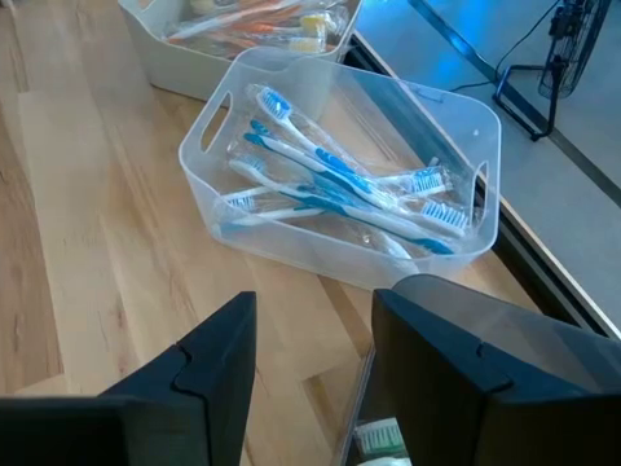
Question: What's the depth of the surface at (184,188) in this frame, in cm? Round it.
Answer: I'd say 34 cm.

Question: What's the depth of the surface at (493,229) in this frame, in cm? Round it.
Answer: I'd say 25 cm.

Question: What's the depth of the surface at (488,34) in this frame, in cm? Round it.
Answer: I'd say 209 cm.

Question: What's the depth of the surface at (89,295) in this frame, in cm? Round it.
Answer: I'd say 28 cm.

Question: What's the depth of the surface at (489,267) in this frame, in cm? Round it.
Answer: I'd say 33 cm.

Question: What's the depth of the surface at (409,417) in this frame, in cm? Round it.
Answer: I'd say 8 cm.

